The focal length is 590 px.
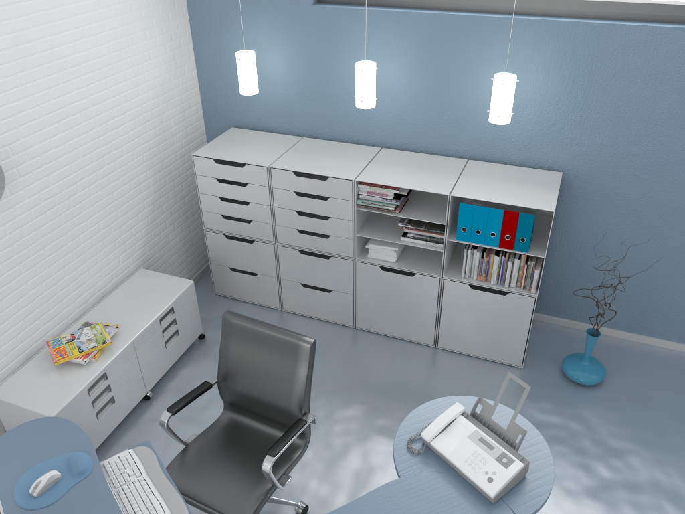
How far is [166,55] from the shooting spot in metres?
3.88

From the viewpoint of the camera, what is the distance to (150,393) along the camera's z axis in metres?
3.62

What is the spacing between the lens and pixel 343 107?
3936mm

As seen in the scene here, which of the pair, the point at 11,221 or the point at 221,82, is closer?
the point at 11,221

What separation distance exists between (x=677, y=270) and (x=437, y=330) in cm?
151

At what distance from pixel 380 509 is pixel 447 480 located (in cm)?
28

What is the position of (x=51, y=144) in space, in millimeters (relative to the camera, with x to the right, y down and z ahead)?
(-1546, -596, 3155)

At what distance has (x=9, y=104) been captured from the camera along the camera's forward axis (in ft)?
9.44

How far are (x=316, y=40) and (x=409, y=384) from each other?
2246 mm

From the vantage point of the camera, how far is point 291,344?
2.66m

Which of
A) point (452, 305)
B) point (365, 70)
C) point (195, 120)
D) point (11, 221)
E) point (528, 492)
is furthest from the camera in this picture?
point (195, 120)

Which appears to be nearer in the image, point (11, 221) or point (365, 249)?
point (11, 221)

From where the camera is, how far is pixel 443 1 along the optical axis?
11.3 feet

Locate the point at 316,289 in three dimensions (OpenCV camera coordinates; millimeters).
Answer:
(-201, 247, 4524)

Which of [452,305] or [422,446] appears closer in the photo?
[422,446]

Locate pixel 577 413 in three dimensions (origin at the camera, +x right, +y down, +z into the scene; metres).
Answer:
(1.38, 0.92, 3.48)

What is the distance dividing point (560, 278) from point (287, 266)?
1854mm

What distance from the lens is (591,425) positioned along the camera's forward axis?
341cm

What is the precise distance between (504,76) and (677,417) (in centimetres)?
220

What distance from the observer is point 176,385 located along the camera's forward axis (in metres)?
3.73

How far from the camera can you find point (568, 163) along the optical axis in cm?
358

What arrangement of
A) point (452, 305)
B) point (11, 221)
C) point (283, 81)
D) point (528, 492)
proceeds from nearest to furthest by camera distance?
point (528, 492) < point (11, 221) < point (452, 305) < point (283, 81)

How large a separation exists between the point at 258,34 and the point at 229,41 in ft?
0.78
